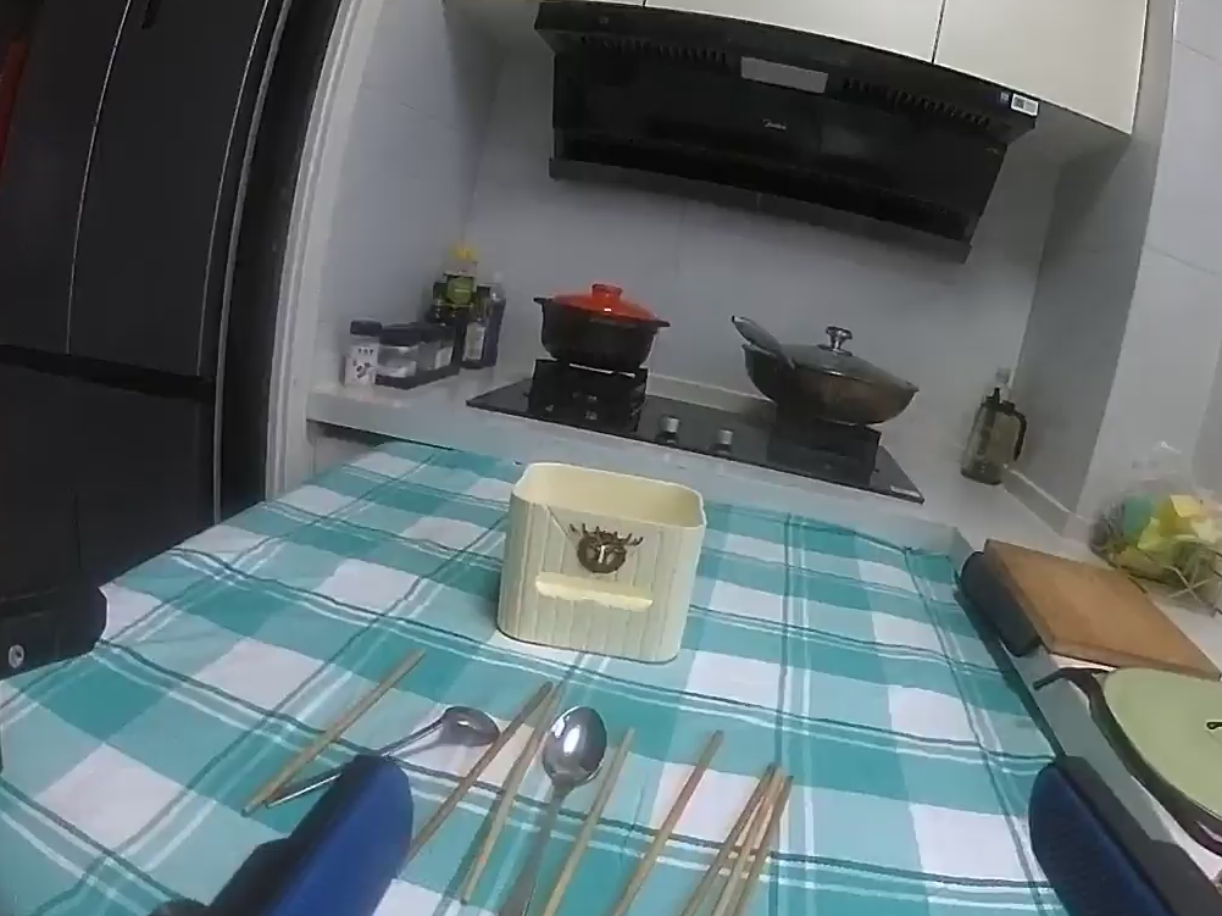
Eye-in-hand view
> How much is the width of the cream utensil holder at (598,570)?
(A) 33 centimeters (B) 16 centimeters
(B) 16 centimeters
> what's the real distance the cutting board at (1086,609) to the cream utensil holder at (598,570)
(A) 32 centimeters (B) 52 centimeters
(B) 52 centimeters
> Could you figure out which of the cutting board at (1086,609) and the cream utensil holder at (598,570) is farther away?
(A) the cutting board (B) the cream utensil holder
(A) the cutting board
